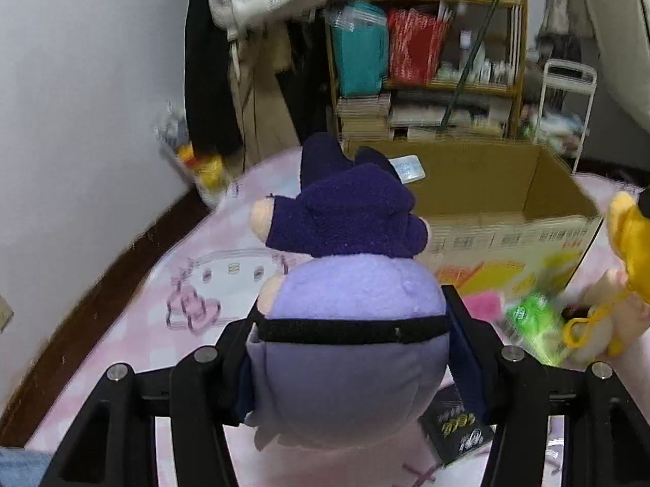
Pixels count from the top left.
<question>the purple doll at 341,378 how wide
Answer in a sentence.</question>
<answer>The breadth of the purple doll at 341,378 is about 5.3 centimeters.</answer>
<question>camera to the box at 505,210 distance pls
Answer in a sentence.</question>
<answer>The box at 505,210 appears at a camera distance of 39.5 centimeters.</answer>
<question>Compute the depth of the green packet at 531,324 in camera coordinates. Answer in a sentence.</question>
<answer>In camera coordinates, the green packet at 531,324 has a depth of 24.3 centimeters.</answer>
